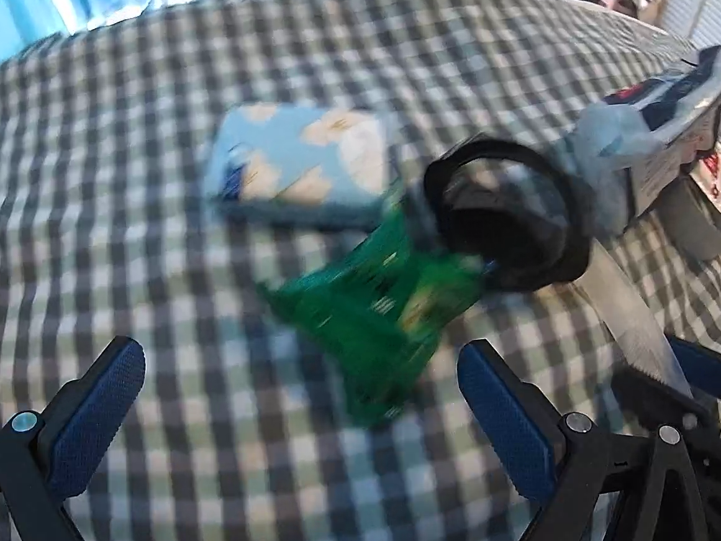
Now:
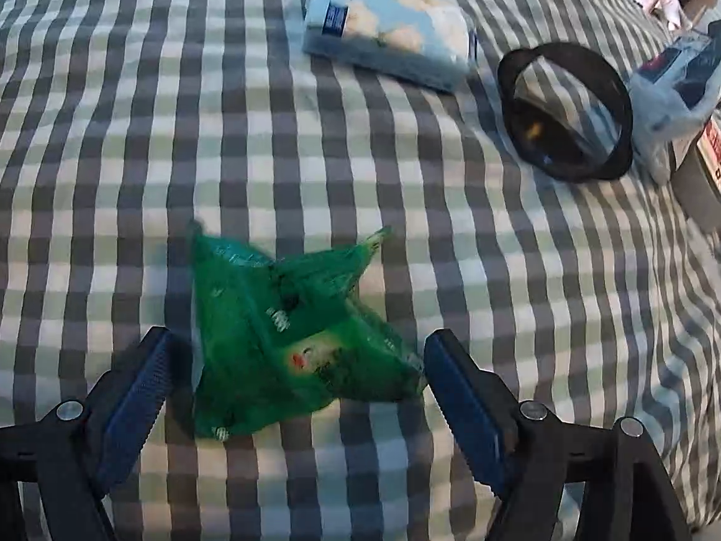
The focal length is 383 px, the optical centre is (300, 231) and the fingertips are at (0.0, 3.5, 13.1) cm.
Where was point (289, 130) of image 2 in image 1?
[210, 316]
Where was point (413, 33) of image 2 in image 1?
[316, 179]
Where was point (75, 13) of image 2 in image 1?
[19, 196]
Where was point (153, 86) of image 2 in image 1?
[89, 278]
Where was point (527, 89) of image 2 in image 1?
[472, 183]
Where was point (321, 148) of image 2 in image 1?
[243, 329]
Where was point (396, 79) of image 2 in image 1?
[316, 228]
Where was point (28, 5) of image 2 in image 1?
out of view
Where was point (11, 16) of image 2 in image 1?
out of view
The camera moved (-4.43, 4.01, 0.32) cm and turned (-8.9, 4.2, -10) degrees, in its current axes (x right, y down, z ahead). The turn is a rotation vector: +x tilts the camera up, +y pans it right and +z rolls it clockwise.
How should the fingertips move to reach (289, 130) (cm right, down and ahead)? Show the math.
Match in image 1: (210, 316)
Lens distortion: small
Corrected for the turn = (210, 316) rotated by (8.9, -4.2, 10) degrees = (174, 237)
Disparity in x = 174 - 289 = -115 px
Pixels from centre = 174 - 300 = -126 px
Depth = (focal length · move right - pixels from centre · move ahead) / disparity = (383 · (-4.43) - (-126) · 0.32) / (-115) = (-1696.69 - (-40.32)) / (-115) = -1656.37 / (-115) = 14.4 cm
Right of the camera = (x - centre x) · depth / focal length = (289 - 300) · 14.4 / 383 = -0.4 cm
Down from the camera = (y - centre y) · depth / focal length = (130 - 231) · 14.4 / 383 = -3.8 cm
From the fingertips = (right, down, depth) - fingertips = (-0.4, -3.8, 14.4) - (0.0, 3.5, 13.1) = (-0.4, -7.3, 1.3) cm
Would the fingertips close on that exact spot? no
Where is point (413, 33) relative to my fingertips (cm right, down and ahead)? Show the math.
Match in image 1: (316, 179)
Lens distortion: too large to triangulate
Depth by eye ≈ 13.9 cm
Right of the camera ≈ 4.7 cm
Down from the camera ≈ -8.3 cm
From the fingertips = (right, down, depth) - fingertips = (4.7, -8.3, 13.9) - (0.0, 3.5, 13.1) = (4.7, -11.8, 0.8) cm
Would the fingertips close on that exact spot? no
